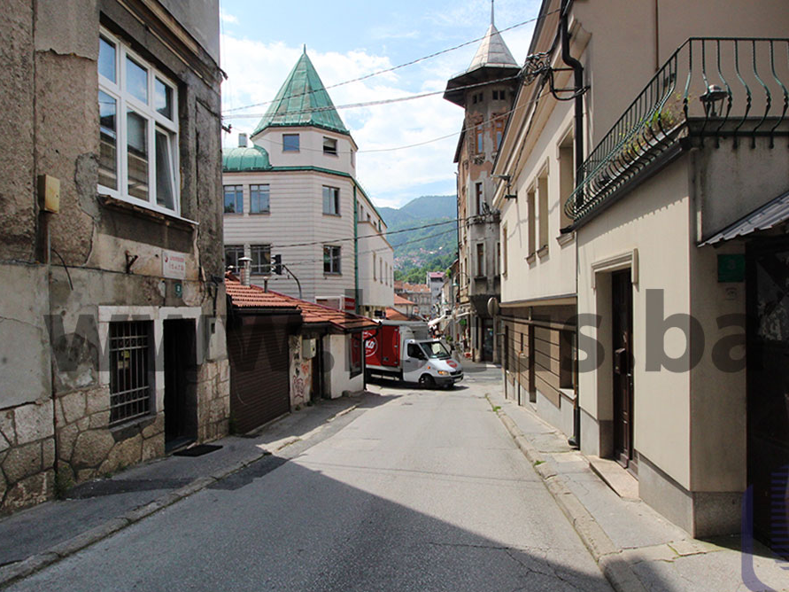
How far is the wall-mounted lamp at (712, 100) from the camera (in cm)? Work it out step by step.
Edge pixels: (726, 88), (706, 116)
Real size ≈ 27.6 cm
Size in pixels = √((726 - 706)² + (116 - 88)²) = 34 px
Focal length ≈ 580 px
Depth = focal length · real size / size in pixels = 580 · 27.6 / 34 = 470.8 cm
